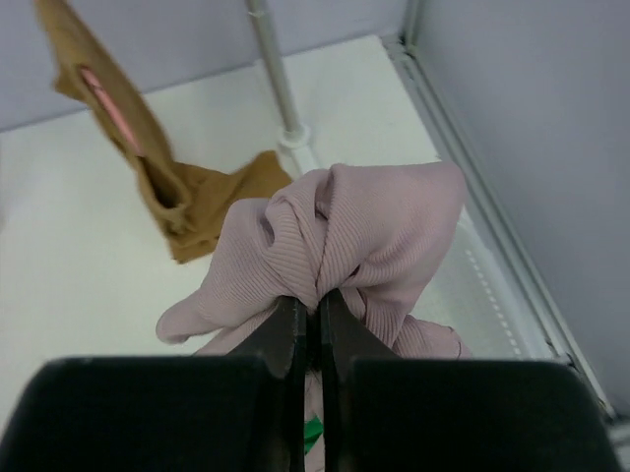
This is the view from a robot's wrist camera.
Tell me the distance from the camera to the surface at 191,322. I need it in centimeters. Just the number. 15.3
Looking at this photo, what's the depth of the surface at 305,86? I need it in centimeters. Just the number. 70.8
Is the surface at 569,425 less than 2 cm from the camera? no
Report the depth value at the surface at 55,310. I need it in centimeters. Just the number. 56.2
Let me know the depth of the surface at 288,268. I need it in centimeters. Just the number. 12.2
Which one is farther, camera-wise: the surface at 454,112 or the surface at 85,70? surface at 454,112
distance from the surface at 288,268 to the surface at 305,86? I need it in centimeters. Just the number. 65.5
